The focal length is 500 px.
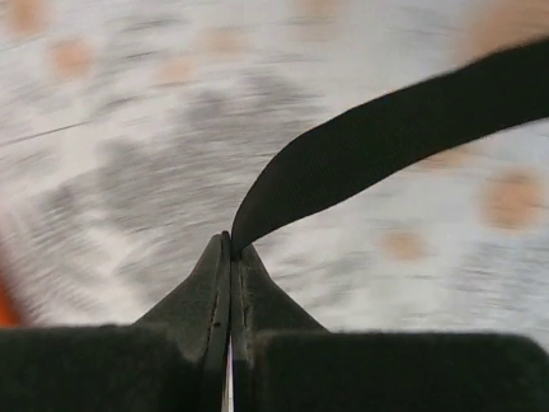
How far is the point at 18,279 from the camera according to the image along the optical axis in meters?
0.325

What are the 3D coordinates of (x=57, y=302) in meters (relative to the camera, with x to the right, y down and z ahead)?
(-0.140, 0.062, 0.316)

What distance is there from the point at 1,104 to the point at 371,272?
0.230m

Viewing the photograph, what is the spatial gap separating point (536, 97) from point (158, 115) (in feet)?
0.532

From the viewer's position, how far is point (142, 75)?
23.9cm

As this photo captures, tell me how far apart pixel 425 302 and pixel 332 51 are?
0.113 m

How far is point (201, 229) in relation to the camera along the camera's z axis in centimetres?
25.4

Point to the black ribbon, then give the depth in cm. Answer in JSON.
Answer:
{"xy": [440, 116], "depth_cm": 19.1}

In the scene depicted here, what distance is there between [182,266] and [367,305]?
99 mm

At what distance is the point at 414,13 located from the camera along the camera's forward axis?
0.608 feet

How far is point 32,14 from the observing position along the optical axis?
253 mm

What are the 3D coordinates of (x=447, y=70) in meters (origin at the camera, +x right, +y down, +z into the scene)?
(0.064, -0.050, 0.187)

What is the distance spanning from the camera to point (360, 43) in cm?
19.6

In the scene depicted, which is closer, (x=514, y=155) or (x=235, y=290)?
(x=235, y=290)

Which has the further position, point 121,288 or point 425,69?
point 121,288

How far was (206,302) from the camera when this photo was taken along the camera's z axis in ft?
0.305

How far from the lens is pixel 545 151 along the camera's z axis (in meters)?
0.184

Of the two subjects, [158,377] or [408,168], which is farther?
[408,168]
